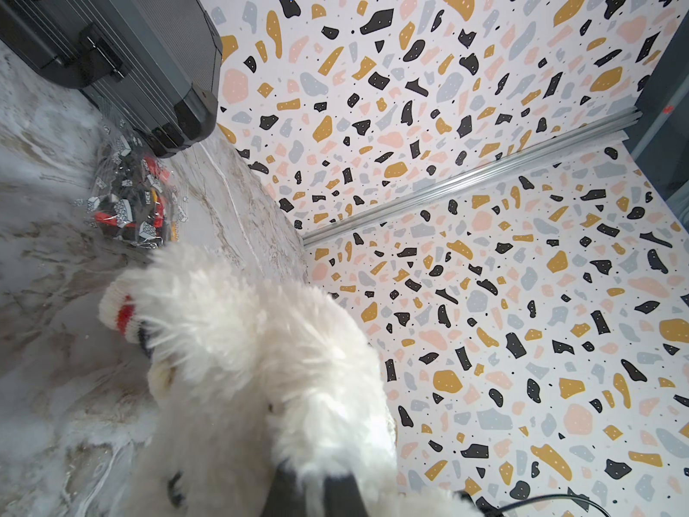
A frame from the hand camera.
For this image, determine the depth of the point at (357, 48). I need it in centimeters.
56.5 cm
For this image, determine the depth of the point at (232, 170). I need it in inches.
22.0 in
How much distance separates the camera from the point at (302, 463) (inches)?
2.5 in
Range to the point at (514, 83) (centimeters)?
71.7 cm
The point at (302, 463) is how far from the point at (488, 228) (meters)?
0.939 m
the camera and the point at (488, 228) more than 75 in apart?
nope
